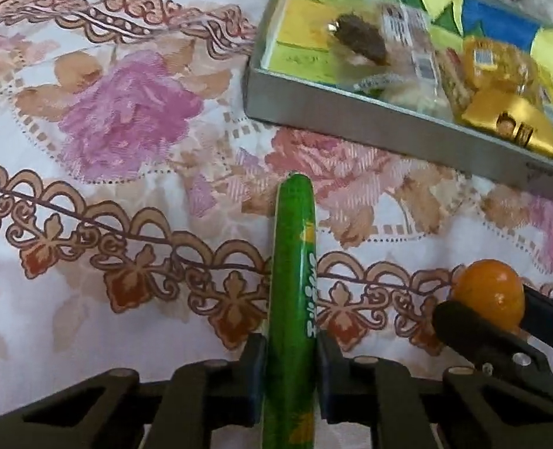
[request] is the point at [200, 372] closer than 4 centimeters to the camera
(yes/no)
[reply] no
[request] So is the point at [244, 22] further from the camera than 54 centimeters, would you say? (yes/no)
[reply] no
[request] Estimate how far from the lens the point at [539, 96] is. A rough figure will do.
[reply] 25 centimeters
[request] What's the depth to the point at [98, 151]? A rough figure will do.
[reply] 20 centimeters
